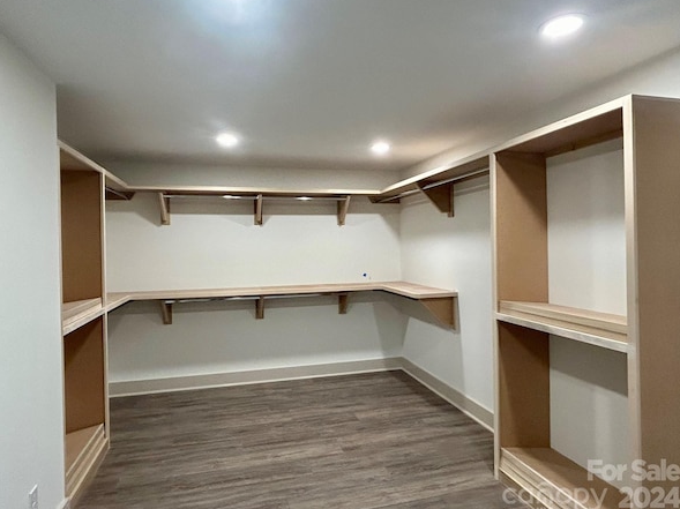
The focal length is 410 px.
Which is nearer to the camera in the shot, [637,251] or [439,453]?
[637,251]

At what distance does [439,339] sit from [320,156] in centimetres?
207

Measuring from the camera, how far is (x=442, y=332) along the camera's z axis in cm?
386

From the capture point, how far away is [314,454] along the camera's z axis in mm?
2802

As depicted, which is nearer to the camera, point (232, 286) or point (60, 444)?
point (60, 444)

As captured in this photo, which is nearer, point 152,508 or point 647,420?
point 647,420

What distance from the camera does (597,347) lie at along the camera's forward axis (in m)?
2.20

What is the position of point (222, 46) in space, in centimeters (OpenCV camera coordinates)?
(-49, -86, 168)

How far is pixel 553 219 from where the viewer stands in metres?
2.46

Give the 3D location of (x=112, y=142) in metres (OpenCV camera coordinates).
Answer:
(-1.78, -0.88, 3.18)

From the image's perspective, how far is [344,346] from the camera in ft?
15.0

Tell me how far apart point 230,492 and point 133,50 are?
7.66 ft

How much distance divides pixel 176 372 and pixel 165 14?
11.5ft

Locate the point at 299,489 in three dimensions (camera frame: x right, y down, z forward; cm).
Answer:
(-24, 137, 239)

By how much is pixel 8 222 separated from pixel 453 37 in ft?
6.21

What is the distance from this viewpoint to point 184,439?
304cm

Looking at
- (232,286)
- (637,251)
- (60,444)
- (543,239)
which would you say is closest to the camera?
(637,251)

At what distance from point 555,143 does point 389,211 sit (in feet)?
8.18

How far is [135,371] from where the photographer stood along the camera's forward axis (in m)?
4.01

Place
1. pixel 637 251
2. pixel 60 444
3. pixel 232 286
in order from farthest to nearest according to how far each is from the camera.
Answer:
pixel 232 286 → pixel 60 444 → pixel 637 251

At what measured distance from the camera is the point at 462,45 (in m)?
1.71

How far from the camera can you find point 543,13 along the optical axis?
1.48 meters

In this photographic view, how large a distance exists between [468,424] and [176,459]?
2173 millimetres
